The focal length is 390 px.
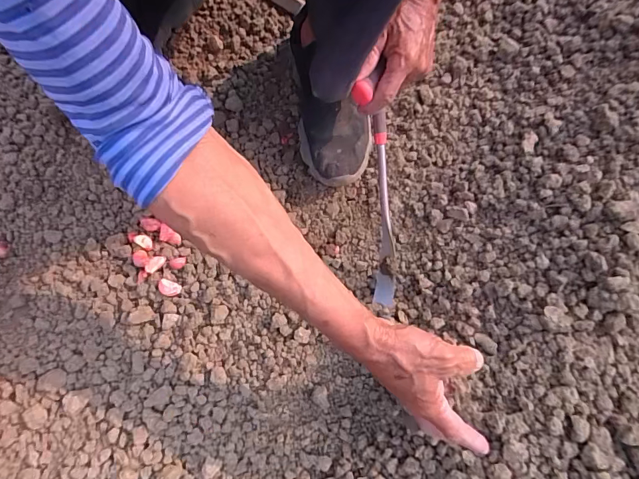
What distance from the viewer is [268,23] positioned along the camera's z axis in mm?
669

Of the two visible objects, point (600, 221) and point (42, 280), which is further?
point (42, 280)

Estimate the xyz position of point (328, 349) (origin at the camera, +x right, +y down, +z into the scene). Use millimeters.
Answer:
(11, 150, 540)

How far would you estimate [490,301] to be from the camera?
0.506 meters

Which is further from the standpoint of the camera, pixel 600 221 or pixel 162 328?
pixel 162 328

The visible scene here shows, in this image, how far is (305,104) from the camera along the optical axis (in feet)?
1.837

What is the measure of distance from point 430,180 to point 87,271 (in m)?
0.518

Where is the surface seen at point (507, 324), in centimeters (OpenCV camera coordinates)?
(22.7, 10.2, 48.6)

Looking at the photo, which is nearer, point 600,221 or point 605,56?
point 600,221

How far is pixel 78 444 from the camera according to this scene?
1.653ft

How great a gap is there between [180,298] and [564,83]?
63.9 cm

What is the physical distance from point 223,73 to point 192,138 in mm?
405

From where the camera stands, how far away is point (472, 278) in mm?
522

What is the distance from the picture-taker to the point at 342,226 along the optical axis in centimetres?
59.2

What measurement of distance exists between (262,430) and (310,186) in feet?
1.159

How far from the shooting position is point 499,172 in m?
0.570

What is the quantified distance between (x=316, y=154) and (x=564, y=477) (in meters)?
0.470

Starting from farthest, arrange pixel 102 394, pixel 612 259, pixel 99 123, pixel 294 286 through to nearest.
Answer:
pixel 102 394
pixel 612 259
pixel 294 286
pixel 99 123

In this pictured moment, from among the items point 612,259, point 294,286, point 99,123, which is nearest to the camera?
point 99,123

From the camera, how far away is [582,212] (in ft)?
1.619

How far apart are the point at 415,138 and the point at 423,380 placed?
1.337 feet

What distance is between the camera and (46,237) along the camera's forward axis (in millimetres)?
558

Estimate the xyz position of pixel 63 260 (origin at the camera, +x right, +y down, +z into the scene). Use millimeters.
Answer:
(-369, 30, 554)
